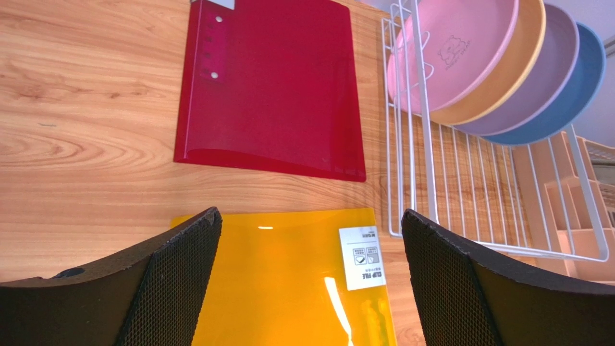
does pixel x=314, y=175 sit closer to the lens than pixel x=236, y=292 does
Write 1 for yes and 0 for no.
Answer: 0
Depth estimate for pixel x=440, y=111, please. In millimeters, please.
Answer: 441
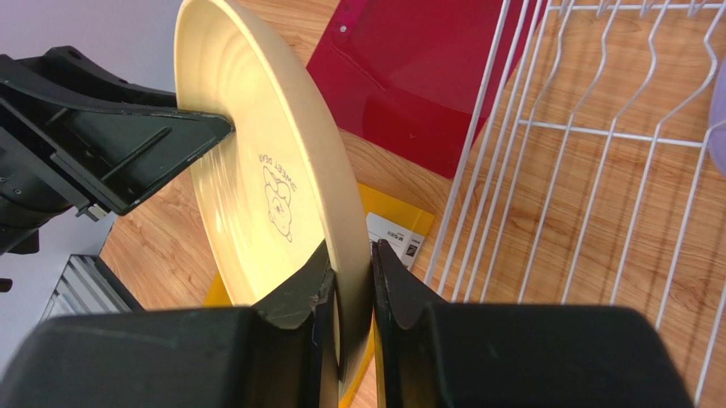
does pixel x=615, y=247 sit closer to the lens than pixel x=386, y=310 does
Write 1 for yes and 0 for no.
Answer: 0
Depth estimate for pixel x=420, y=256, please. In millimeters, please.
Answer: 370
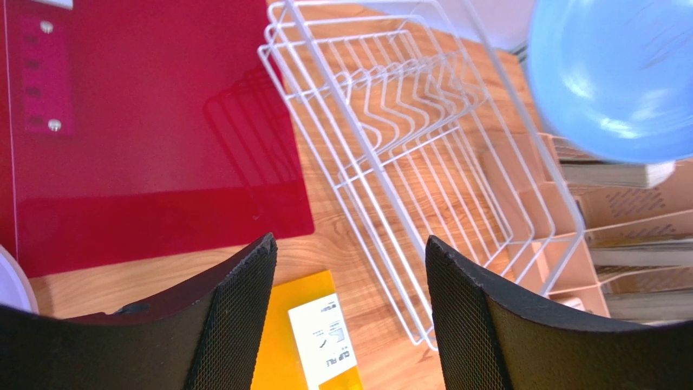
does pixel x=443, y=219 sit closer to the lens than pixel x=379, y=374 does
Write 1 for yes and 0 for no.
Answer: 0
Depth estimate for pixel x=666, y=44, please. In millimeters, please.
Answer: 278
